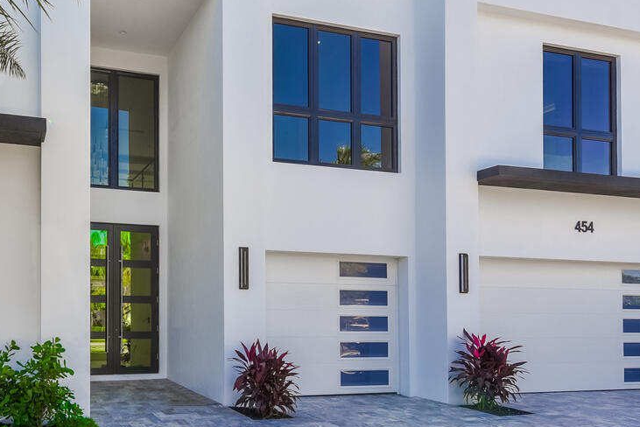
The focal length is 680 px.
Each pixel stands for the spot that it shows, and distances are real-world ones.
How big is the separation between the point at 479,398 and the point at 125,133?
681cm

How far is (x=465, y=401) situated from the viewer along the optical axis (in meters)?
10.5

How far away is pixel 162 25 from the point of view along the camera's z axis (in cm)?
1037

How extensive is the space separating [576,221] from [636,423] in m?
3.43

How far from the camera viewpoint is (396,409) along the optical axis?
32.6 feet

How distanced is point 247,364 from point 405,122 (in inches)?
182

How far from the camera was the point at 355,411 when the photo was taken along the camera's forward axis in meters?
9.59

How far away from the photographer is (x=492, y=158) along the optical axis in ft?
36.9

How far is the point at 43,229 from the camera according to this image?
24.6 feet

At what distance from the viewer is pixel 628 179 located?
11.9 meters

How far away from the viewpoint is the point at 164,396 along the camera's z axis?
31.9ft

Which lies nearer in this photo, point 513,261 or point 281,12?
point 281,12

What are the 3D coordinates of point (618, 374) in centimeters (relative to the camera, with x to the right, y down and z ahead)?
(488, 263, 1304)

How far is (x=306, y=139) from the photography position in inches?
410

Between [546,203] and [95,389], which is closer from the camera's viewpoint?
[95,389]

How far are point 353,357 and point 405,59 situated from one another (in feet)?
15.6

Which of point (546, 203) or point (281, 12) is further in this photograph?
point (546, 203)

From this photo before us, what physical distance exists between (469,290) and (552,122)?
138 inches

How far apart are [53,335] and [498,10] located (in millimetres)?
8351

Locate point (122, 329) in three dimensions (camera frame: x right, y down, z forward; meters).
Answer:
(-3.33, 1.95, 11.17)

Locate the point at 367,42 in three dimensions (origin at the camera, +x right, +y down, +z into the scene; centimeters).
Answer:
(72, -275, 1091)
